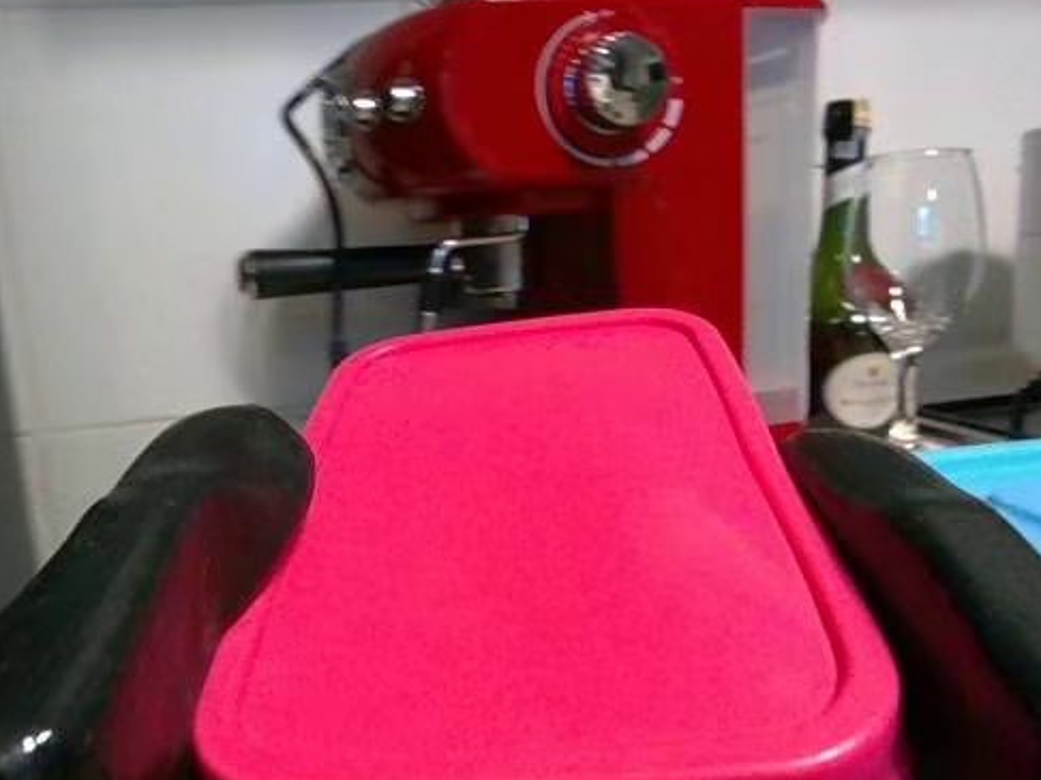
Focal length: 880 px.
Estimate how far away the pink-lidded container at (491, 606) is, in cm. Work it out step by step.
Actual span ≈ 5.5 cm
Opposite edges: (250, 609), (860, 602)
Apparent span = √((860 − 250)² + (609 − 602)²) = 610 px
Depth = focal length × actual span / apparent span = 880 × 5.5 / 610 = 7.9 cm
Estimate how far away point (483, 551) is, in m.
0.09
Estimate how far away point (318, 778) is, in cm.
6.6
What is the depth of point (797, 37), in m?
0.44
